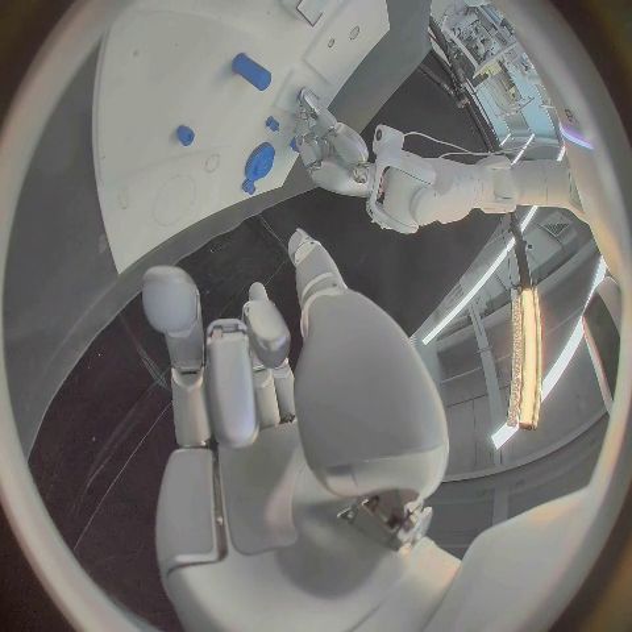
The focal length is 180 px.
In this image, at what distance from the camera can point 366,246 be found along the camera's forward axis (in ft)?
3.42

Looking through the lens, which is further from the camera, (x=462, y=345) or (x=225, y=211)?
(x=462, y=345)

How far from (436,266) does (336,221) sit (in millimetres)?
728

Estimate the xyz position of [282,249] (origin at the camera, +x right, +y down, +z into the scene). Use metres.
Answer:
(-0.158, -0.297, 0.961)

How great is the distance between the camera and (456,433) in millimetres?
1955

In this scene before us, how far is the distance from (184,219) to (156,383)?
60.4 centimetres

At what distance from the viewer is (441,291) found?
3.521 ft

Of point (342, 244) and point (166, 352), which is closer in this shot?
point (166, 352)

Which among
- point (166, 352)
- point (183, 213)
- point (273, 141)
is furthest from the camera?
point (166, 352)

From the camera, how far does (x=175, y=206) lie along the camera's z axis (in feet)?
0.57

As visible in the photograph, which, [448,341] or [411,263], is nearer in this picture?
[411,263]

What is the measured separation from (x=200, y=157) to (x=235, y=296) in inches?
25.37

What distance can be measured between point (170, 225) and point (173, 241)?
3.5cm

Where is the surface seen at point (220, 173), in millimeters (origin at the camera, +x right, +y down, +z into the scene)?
(-130, -166, 207)

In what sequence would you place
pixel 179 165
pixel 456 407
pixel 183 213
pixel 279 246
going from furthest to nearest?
pixel 456 407
pixel 279 246
pixel 183 213
pixel 179 165

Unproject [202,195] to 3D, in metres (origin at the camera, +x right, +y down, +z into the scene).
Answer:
(-0.157, -0.140, 0.207)

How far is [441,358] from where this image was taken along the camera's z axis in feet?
8.51

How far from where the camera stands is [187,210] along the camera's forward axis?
0.20 m

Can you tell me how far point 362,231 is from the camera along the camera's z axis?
101.1cm

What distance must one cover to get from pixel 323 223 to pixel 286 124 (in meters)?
0.81

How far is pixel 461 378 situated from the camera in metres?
2.21

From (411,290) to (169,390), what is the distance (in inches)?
55.55

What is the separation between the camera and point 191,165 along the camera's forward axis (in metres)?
0.15
